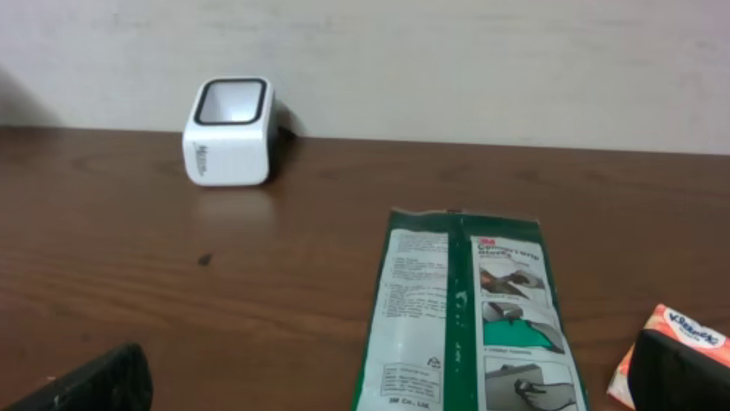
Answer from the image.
1. ok so the spot at pixel (259, 289) and the spot at pixel (91, 87), which one is further away from the camera in this shot
Of the spot at pixel (259, 289) and the spot at pixel (91, 87), the one sitting further away is the spot at pixel (91, 87).
2. Calculate the distance from the spot at pixel (298, 286) to the spot at pixel (265, 366).
The estimated distance from the spot at pixel (265, 366) to the spot at pixel (298, 286) is 7.9 cm.
3. Along the viewing direction, how far away is the spot at pixel (397, 78)?
The distance between the lens and the spot at pixel (397, 78) is 58.8 cm.
